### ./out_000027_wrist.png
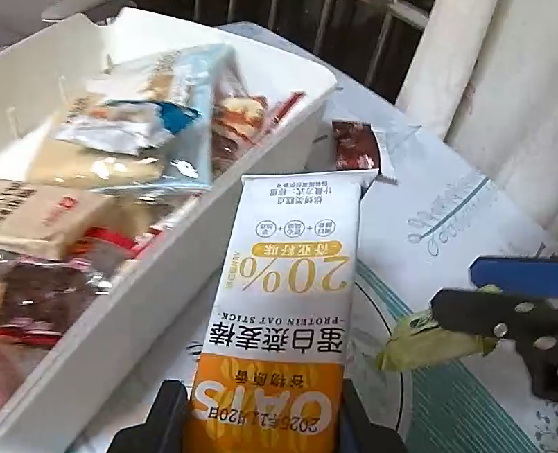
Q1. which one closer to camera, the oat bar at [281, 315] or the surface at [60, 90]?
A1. oat bar at [281, 315]

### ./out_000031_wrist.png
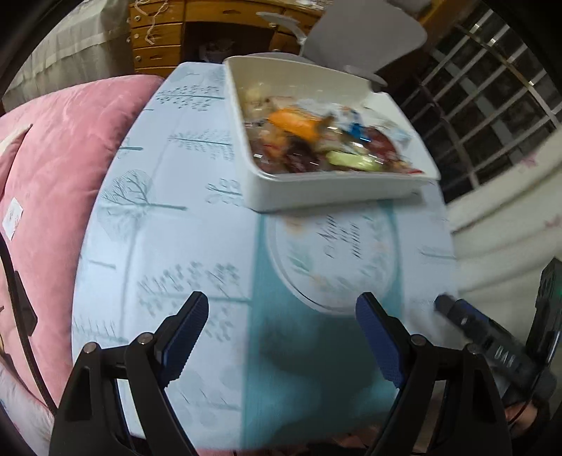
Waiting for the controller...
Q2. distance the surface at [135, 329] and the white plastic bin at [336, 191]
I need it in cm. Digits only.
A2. 26.1

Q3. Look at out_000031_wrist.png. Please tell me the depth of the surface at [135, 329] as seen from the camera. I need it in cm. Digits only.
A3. 16.7

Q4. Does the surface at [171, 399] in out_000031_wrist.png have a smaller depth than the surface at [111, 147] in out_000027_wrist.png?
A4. yes

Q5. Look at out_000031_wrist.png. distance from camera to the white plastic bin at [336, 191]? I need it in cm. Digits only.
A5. 23.1

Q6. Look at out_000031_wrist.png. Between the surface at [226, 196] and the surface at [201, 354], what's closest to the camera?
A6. surface at [201, 354]

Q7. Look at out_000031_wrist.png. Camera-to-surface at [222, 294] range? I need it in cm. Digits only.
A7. 20.7

